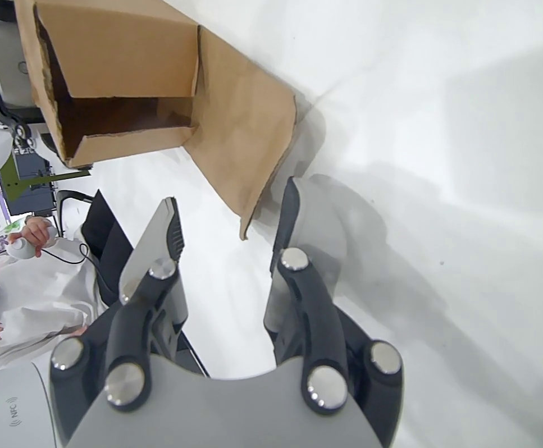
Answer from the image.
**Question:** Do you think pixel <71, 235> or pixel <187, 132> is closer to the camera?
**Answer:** pixel <187, 132>

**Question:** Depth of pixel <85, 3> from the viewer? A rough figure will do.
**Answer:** 0.09 m

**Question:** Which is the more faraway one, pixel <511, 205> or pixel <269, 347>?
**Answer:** pixel <269, 347>

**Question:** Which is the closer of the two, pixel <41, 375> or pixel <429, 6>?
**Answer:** pixel <429, 6>

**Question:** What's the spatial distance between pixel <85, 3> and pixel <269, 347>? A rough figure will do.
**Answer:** 0.21 m

